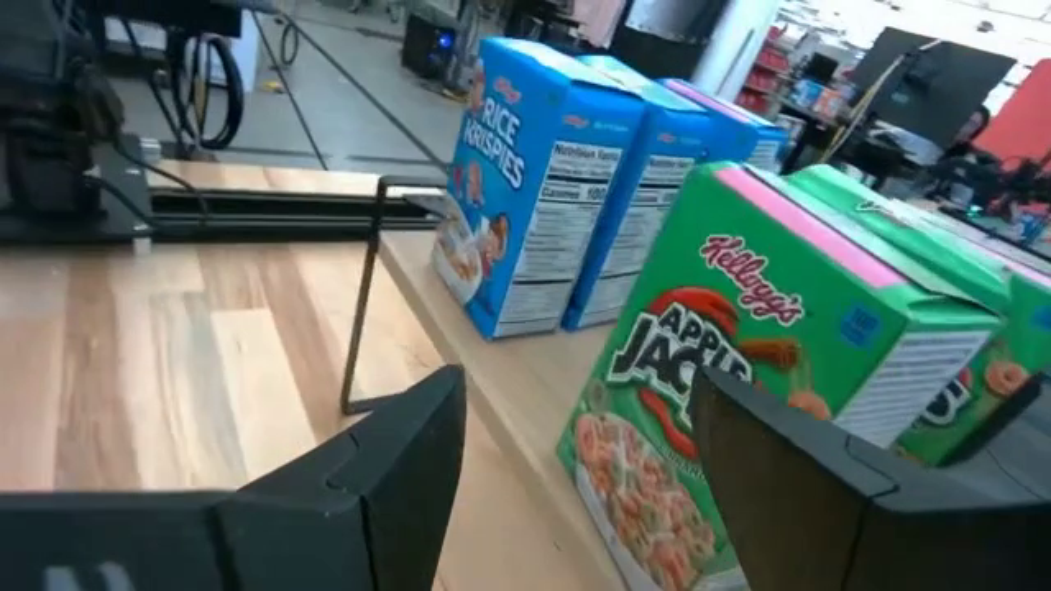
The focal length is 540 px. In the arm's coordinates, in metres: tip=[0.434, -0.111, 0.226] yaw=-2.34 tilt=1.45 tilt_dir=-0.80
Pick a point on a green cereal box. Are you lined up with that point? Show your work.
Green cereal box: pixel (779, 297)
Spot straight below the gripper: below the image
Offset right in the image ~ 0.046 m
Offset up in the image ~ 0.028 m
Image right, in the arm's axes = (cos(yaw), sin(yaw)) = (cos(-2.34), sin(-2.34)) = (-0.696, -0.718)
Image up, in the arm's axes = (-sin(yaw), cos(yaw)) = (0.718, -0.696)
Move = offset right * image right + offset up * image up = 0.046 * (-0.696, -0.718) + 0.028 * (0.718, -0.696) = (-0.012, -0.053) m
New position = tip + move = (0.434, -0.111) + (-0.012, -0.053) = (0.422, -0.164) m
Distance to move = sqrt((-0.012)**2 + (-0.053)**2) = 0.054 m
Lined up (within 0.02 m)? 0.054 >= 0.02, so no
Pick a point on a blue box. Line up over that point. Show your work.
Blue box: pixel (552, 117)
Spot straight below the gripper: below the image
Offset right in the image ~ -0.012 m
Offset up in the image ~ 0.130 m
Image right, in the arm's axes = (cos(yaw), sin(yaw)) = (cos(-2.34), sin(-2.34)) = (-0.696, -0.718)
Image up, in the arm's axes = (-sin(yaw), cos(yaw)) = (0.718, -0.696)
Move = offset right * image right + offset up * image up = -0.012 * (-0.696, -0.718) + 0.130 * (0.718, -0.696) = (0.102, -0.082) m
New position = tip + move = (0.434, -0.111) + (0.102, -0.082) = (0.536, -0.193) m
Distance to move = sqrt(0.102**2 + (-0.082)**2) = 0.131 m
Lined up to begin with (within 0.02 m)? 0.131 >= 0.02, so no
